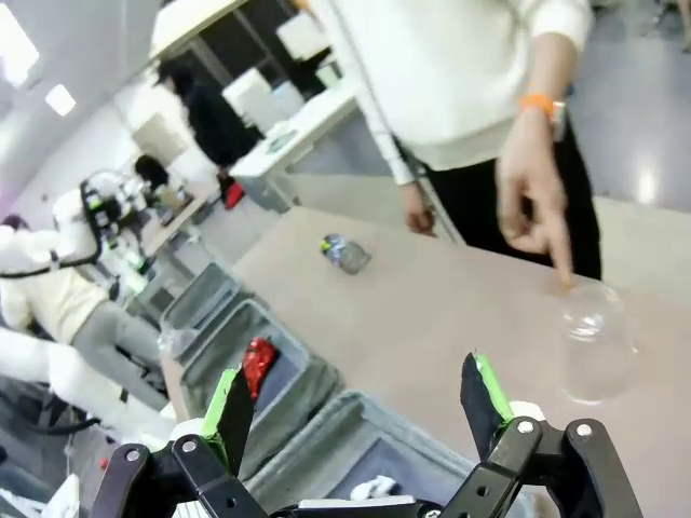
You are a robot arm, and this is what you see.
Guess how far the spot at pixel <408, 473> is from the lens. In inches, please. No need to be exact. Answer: 15 in, roughly.
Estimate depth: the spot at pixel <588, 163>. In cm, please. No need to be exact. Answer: Roughly 177 cm from the viewpoint.
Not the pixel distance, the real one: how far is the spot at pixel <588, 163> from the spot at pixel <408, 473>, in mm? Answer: approx 2011 mm
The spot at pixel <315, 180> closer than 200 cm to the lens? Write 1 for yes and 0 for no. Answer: 0
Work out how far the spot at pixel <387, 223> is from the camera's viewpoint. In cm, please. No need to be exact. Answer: 261 cm from the camera.
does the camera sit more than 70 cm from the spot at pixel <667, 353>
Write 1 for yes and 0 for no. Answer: 0
